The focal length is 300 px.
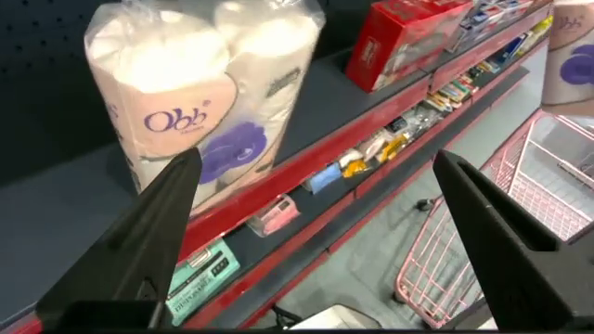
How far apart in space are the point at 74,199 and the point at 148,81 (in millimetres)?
208

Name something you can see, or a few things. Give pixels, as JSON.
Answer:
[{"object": "pink cart", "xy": [548, 213]}]

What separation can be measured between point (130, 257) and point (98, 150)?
1.064 ft

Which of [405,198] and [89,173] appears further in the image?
[405,198]

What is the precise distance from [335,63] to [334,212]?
49.0 centimetres

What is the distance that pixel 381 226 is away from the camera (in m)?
1.426

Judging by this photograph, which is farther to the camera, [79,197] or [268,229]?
[268,229]

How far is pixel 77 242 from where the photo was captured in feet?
0.929

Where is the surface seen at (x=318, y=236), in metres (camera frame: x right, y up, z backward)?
(0.090, -0.248, -1.230)

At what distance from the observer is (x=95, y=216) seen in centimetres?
30.0

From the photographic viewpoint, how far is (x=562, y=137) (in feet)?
7.056

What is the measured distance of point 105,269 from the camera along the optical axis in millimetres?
73

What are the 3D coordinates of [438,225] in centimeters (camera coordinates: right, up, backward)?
(68.7, -24.6, -146.8)

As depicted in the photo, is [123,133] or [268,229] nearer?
[123,133]

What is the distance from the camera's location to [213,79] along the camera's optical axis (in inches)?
7.56

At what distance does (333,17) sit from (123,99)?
581 millimetres

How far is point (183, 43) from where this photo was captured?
183mm

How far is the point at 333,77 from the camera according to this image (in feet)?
1.695
